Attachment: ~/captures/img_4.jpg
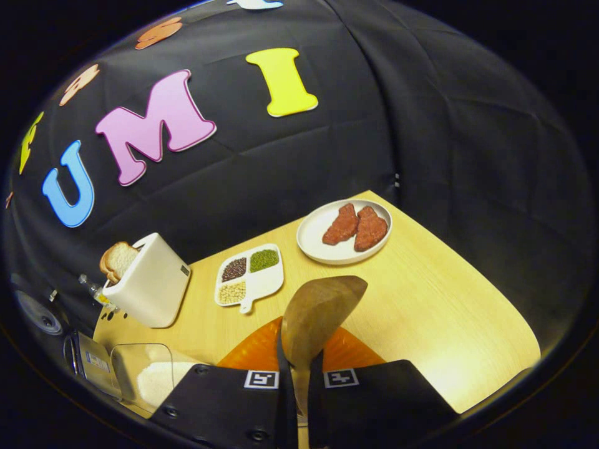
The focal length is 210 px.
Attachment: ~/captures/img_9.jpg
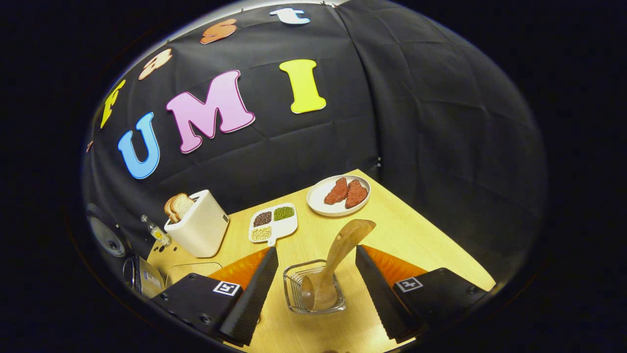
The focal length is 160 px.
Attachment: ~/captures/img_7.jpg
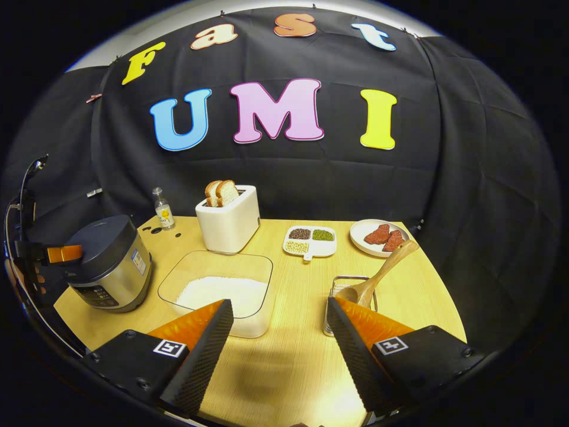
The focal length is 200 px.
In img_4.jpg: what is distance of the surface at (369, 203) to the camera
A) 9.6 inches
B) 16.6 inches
B
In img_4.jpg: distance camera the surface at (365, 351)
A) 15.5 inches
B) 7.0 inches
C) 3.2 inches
C
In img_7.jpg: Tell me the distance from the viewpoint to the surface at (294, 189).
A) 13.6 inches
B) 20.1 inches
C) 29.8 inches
C
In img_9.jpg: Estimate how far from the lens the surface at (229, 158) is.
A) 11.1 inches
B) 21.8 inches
B
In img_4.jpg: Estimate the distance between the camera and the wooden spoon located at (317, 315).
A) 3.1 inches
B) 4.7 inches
A
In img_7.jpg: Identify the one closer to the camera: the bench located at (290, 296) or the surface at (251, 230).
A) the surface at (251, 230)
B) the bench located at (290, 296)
B
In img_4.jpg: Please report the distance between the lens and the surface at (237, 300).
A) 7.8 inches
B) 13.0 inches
B
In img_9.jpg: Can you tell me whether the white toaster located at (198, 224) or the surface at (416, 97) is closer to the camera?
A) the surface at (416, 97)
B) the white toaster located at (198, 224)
B
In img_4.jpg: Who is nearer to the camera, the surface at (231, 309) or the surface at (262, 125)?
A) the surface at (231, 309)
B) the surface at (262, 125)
A
